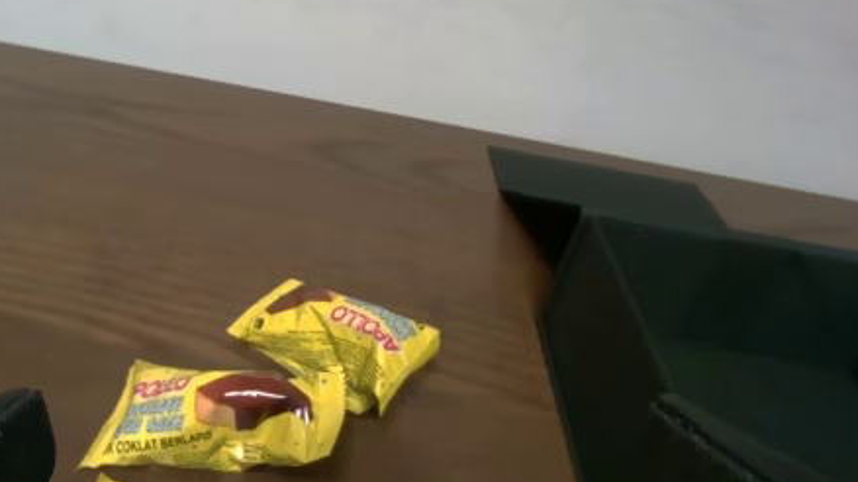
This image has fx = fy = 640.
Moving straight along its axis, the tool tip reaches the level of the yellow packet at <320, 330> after 0.18m.
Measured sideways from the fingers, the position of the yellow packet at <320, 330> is 0.01m left.
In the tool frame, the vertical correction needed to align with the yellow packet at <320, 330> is 0.12m down.
